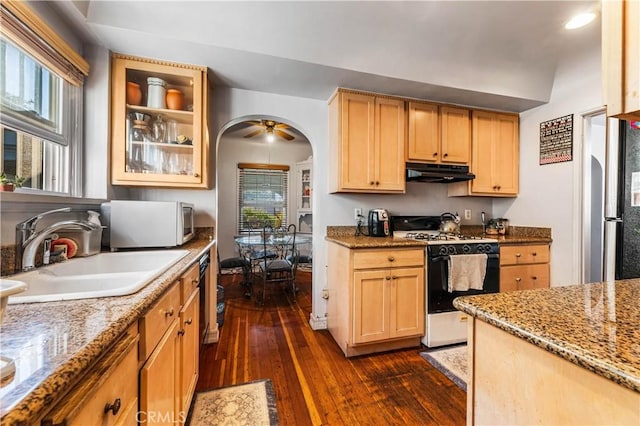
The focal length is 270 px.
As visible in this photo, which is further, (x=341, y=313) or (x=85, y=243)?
(x=341, y=313)

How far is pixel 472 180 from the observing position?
275 centimetres

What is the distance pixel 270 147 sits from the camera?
16.9 ft

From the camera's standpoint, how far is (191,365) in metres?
1.48

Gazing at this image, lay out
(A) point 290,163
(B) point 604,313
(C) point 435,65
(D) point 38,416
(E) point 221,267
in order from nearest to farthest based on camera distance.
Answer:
(D) point 38,416
(B) point 604,313
(C) point 435,65
(E) point 221,267
(A) point 290,163

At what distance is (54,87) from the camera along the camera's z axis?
5.19ft

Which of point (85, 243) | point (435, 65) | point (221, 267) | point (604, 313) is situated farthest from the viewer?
point (221, 267)

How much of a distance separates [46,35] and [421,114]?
266 centimetres

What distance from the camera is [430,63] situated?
2217 mm

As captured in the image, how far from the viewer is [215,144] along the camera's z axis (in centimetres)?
239

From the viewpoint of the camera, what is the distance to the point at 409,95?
2.50 meters

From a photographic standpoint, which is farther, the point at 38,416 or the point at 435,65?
the point at 435,65

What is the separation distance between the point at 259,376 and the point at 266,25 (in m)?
2.40

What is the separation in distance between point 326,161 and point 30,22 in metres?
2.02

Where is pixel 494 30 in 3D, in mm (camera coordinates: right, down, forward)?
(1262, -1320, 1938)

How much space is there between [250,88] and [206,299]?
188 centimetres

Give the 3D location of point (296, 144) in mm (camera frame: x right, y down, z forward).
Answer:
(-460, -1340, 5242)

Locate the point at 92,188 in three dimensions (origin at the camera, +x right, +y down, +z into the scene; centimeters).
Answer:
(-154, -17, 181)

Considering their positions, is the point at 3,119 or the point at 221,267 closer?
the point at 3,119

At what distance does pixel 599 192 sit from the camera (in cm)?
308

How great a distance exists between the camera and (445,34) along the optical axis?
197cm

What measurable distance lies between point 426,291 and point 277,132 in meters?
3.21

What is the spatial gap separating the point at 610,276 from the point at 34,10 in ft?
13.9
